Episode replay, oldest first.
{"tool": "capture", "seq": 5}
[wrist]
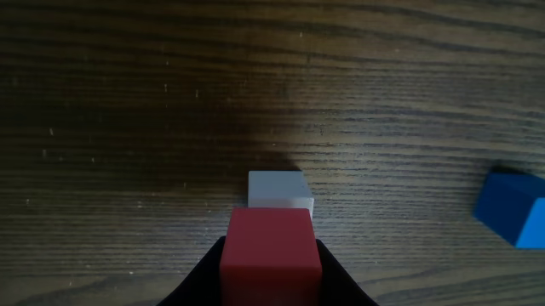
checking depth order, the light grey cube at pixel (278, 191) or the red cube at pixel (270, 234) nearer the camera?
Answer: red cube
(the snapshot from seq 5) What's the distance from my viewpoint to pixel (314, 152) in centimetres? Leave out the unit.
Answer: 13.0
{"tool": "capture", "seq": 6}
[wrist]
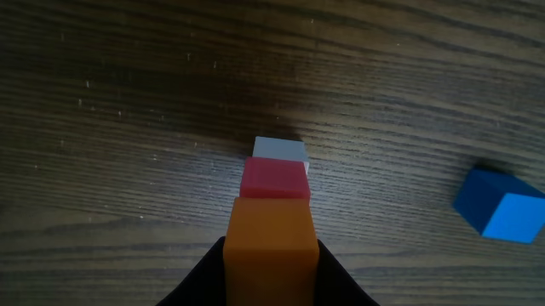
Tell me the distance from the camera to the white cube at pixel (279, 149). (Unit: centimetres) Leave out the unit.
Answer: 13.6
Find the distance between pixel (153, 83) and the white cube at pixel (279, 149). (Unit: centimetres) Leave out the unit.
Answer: 7.1
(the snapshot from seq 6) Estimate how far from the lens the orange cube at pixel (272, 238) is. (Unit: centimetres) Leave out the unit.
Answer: 8.0
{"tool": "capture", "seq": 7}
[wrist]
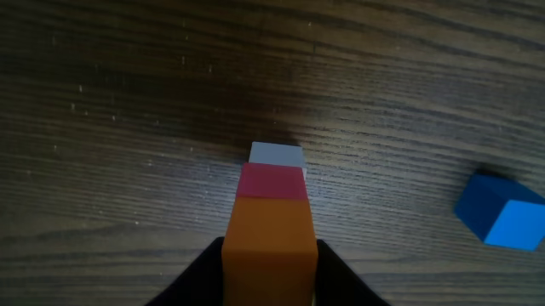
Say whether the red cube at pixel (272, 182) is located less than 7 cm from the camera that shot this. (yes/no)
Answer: No.
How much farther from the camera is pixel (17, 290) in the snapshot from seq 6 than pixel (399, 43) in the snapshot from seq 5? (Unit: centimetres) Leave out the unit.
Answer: 7.8
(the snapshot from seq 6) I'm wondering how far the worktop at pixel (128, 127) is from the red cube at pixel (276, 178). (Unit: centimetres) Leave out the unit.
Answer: 9.0
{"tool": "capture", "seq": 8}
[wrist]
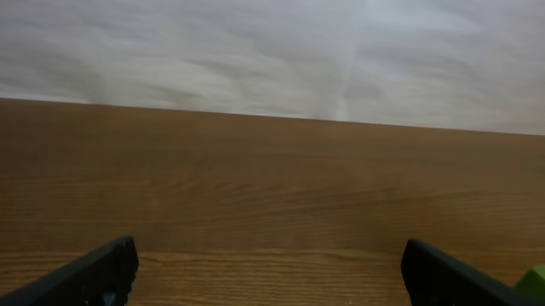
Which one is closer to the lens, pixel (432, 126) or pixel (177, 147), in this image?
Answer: pixel (177, 147)
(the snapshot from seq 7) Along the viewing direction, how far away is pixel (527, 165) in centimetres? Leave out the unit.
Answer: 14.6
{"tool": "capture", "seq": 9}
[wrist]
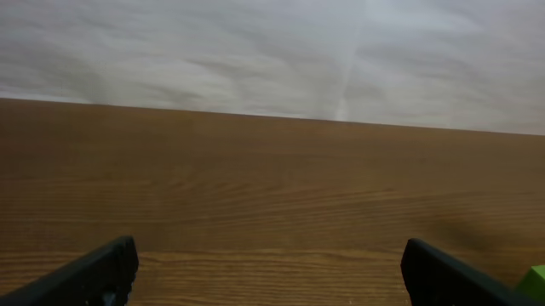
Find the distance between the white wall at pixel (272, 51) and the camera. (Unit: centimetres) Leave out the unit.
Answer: 57.4
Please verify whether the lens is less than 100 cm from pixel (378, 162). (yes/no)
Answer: Yes.
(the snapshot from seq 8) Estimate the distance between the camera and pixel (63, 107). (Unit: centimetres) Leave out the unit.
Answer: 56.2
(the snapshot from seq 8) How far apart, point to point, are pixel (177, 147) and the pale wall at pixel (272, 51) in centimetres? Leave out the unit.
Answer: 27.9
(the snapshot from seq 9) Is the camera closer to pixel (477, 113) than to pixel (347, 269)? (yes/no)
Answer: No.
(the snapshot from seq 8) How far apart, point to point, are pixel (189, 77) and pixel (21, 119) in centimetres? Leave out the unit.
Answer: 31.3
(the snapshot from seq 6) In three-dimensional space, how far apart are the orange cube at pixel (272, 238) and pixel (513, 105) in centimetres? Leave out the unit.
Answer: 14.5
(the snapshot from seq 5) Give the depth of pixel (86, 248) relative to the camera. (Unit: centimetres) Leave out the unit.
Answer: 13.9
